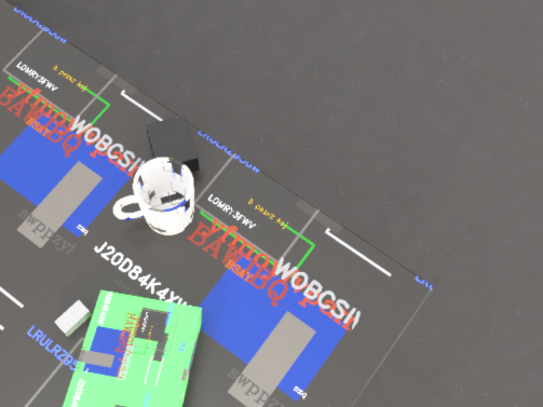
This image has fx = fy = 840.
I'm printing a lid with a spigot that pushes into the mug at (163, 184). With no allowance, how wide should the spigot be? 7.0 cm
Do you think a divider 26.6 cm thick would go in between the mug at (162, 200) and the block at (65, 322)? no
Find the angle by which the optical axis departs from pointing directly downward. 22°
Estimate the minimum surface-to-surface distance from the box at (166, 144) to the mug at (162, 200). 1.4 cm
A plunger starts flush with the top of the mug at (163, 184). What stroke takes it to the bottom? 9.4 cm
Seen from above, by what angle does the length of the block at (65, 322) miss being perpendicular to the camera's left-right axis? 40°
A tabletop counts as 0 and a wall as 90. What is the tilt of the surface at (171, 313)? 16°
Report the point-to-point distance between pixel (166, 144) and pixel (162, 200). 8.0 cm
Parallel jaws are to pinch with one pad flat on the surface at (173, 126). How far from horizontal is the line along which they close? 90°
